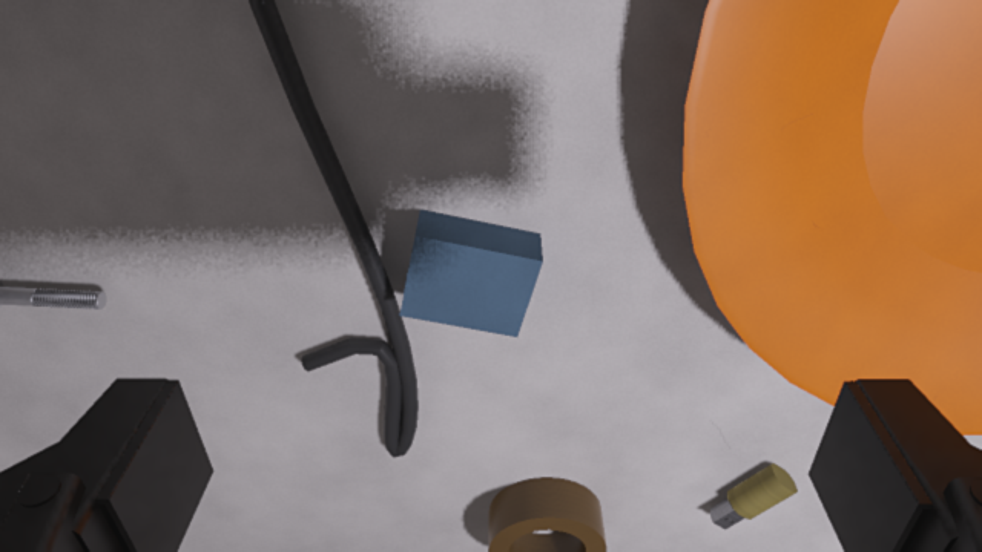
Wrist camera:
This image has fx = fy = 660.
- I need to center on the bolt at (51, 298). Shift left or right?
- left
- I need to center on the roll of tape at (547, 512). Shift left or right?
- right
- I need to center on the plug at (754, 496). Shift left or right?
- right
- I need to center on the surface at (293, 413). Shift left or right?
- left
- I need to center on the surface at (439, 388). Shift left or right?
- left
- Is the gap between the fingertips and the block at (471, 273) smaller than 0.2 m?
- yes
